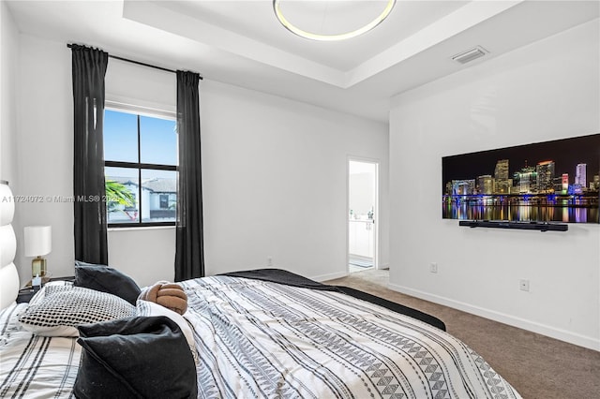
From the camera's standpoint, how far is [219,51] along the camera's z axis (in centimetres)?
316

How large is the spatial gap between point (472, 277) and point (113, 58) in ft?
15.1

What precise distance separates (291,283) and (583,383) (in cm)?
213

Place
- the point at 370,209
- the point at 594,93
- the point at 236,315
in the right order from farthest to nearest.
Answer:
the point at 370,209 → the point at 594,93 → the point at 236,315

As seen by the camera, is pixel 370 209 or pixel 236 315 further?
pixel 370 209

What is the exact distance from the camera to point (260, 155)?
14.1ft

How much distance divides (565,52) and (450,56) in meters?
0.96

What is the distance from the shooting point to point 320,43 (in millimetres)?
3373

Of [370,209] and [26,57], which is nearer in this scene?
[26,57]

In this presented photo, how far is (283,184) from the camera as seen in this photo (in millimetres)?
4516

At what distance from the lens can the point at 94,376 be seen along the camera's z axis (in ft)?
2.74

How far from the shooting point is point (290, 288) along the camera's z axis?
2.22 meters

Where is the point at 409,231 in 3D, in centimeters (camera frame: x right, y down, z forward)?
(151, 45, 421)

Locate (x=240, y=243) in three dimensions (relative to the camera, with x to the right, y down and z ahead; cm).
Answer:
(-80, 60, 410)

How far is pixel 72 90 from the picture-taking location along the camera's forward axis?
2.99 m

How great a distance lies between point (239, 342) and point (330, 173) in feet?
12.8

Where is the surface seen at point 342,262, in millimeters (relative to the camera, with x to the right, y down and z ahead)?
(723, 1073, 5180)

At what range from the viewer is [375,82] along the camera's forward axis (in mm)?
3930

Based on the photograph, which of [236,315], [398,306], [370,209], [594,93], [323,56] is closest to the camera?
[236,315]

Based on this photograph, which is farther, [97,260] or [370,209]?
[370,209]

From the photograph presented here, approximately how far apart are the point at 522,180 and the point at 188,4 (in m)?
3.58

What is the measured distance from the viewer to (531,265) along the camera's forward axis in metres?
3.03

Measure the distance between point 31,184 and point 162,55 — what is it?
5.84ft
